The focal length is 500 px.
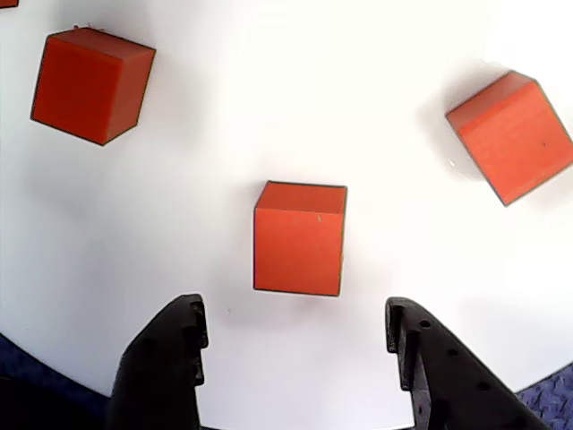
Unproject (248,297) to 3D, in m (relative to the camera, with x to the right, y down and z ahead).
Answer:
(-0.023, 0.026, 0.148)

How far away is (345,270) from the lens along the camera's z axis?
143 millimetres

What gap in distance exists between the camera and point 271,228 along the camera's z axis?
0.401ft

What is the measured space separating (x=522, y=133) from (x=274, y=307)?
0.089 m

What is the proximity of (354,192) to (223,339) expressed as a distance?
0.065m

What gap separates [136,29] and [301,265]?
84 mm

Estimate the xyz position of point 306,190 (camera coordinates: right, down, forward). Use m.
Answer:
(-0.004, -0.006, 0.133)

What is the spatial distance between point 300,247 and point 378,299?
36 millimetres

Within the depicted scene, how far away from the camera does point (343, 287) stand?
145mm

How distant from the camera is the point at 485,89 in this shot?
12.1 cm

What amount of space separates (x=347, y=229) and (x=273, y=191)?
0.024m

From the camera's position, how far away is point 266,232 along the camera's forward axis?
0.402 ft

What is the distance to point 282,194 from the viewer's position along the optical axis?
13.0cm

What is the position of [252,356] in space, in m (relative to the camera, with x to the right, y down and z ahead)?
(-0.023, 0.047, 0.155)

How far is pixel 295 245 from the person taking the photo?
122mm

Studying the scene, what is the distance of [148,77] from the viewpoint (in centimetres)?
12.8

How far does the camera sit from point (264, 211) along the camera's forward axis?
12.1 cm
